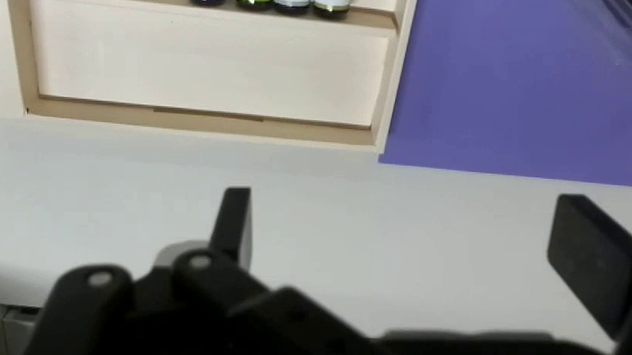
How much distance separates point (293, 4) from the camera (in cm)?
35.7

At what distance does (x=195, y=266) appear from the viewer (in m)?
0.113

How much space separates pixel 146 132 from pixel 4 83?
9.6 cm

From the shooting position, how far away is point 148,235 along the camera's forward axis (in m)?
0.476

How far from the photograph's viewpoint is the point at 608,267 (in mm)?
135

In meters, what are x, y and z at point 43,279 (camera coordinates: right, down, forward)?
(-0.241, 0.090, 0.496)

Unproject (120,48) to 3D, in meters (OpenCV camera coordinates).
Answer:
(-0.137, -0.090, 0.386)

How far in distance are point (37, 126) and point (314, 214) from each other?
22.6 centimetres

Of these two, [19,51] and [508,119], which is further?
[508,119]

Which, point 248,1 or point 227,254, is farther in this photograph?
point 248,1

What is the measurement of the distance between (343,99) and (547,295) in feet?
0.929

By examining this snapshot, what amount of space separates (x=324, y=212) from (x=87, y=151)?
194mm

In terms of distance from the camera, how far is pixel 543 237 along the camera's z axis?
49.7 centimetres

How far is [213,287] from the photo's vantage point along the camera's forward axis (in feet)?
0.351

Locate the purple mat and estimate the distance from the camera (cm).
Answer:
(534, 122), 43.2 cm

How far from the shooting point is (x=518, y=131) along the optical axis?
17.16 inches

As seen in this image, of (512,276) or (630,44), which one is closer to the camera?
(630,44)

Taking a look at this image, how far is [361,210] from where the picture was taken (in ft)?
1.553
